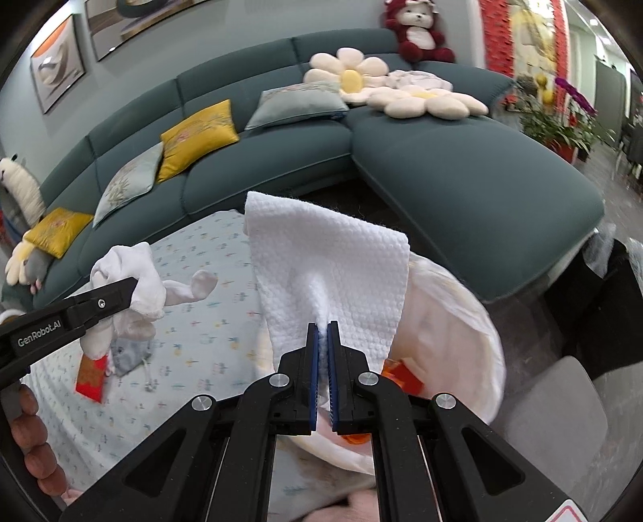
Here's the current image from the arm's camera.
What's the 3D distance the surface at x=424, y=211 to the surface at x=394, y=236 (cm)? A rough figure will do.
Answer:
48 centimeters
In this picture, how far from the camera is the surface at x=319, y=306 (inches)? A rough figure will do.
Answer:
5 inches
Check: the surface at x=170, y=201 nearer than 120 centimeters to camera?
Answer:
Yes
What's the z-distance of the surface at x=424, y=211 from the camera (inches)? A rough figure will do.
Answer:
21 inches
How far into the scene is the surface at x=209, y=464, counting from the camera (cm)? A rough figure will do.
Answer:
5 centimeters
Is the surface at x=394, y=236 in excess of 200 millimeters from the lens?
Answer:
No
